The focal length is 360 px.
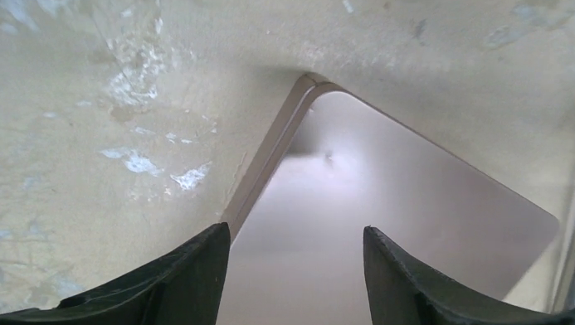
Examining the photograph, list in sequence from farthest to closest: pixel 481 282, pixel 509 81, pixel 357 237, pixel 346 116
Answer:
pixel 509 81 → pixel 481 282 → pixel 357 237 → pixel 346 116

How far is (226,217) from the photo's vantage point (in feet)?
0.914

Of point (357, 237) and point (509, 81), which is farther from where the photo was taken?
point (509, 81)

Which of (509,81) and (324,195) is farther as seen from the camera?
(509,81)

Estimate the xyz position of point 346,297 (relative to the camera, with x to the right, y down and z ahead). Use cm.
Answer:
(3.9, 8.9, 23.1)

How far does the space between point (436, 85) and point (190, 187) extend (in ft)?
0.641

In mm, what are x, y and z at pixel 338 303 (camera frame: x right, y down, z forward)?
(34, 94, 233)

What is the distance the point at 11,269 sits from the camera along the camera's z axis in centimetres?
27.8

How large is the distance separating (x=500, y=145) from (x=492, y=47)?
0.078 m

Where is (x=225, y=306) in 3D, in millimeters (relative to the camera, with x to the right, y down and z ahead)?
(-38, 90, 223)

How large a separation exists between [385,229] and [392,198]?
2.1cm

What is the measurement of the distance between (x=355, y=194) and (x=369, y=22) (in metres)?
0.118

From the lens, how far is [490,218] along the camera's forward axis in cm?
22.0

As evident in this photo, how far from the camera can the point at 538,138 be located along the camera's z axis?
10.93 inches

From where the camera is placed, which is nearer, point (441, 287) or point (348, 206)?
point (441, 287)

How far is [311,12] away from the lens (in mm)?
234

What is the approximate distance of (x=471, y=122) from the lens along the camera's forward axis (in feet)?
0.882

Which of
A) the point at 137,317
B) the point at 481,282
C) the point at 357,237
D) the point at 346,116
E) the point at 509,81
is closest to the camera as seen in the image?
the point at 137,317

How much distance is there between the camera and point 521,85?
0.262 metres

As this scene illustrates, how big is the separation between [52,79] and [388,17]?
0.220m

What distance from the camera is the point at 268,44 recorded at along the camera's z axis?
23.9 centimetres

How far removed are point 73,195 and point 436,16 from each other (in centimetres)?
28.4

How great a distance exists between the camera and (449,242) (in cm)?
22.4
